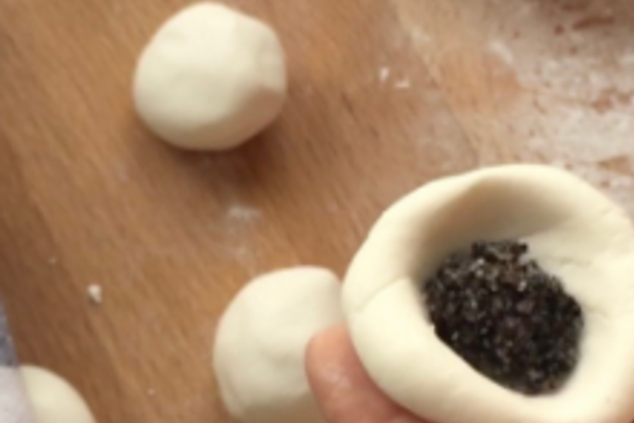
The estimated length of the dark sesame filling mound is 0.03 m.
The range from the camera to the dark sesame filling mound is 0.32 m.
